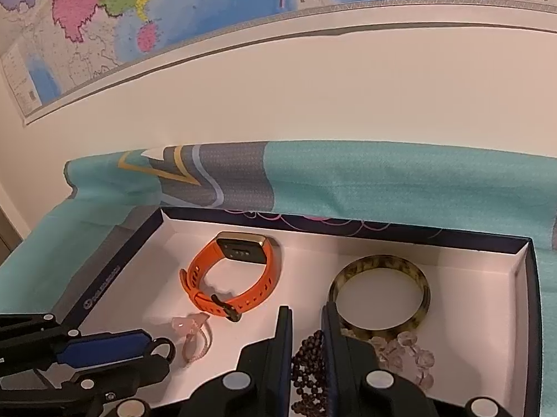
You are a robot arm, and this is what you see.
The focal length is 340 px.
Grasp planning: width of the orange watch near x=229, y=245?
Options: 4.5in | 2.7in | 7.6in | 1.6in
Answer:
2.7in
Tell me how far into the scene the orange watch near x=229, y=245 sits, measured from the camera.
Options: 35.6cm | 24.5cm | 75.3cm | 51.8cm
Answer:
24.5cm
